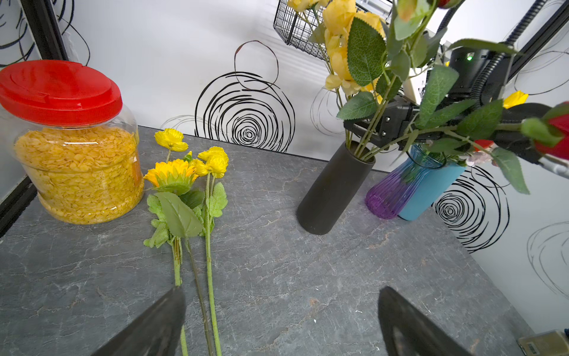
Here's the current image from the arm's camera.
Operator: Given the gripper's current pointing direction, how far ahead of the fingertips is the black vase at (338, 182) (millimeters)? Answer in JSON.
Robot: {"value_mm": 277}
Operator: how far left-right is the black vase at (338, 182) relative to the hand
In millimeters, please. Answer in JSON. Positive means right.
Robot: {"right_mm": 108}
